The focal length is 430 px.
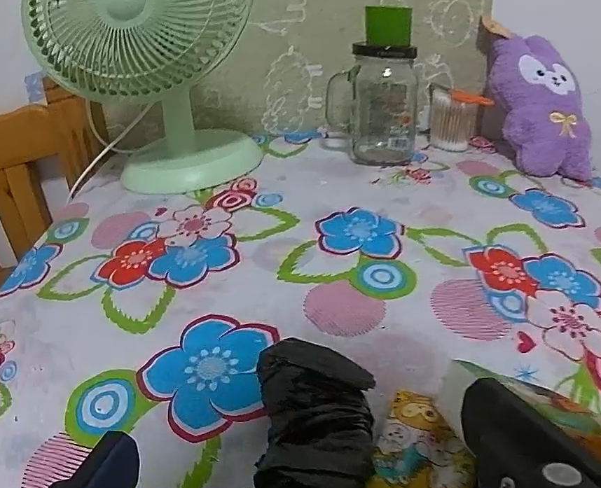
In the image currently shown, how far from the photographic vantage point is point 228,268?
0.323 metres

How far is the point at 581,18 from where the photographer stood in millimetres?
504

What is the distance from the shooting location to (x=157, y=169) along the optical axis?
0.458m

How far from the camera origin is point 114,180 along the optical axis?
1.649 ft

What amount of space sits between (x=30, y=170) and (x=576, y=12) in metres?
0.881

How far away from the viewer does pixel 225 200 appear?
1.395 feet

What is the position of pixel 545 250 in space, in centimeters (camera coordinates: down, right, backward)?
(-0.2, 21.4, -33.8)

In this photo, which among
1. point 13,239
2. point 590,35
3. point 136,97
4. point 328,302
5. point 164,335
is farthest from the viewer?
point 13,239

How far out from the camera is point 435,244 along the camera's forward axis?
0.344m

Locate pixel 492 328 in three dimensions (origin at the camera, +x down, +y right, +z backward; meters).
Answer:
(0.052, 0.125, -0.257)

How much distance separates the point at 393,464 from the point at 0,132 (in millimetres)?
681

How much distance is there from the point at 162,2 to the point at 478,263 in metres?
0.338

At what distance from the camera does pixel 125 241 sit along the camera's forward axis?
1.212 feet

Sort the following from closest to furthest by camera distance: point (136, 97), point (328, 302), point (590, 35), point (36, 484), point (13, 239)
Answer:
point (36, 484), point (328, 302), point (136, 97), point (590, 35), point (13, 239)

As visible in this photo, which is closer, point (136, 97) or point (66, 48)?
point (66, 48)

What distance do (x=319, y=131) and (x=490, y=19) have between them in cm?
30.7

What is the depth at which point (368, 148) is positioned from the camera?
47.9 cm

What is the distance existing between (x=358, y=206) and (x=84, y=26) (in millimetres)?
306

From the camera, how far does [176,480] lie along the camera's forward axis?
0.175 meters

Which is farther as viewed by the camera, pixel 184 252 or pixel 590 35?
pixel 590 35

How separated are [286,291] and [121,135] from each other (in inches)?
17.21

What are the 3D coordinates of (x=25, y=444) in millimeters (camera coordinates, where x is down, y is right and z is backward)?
(106, -158, -188)
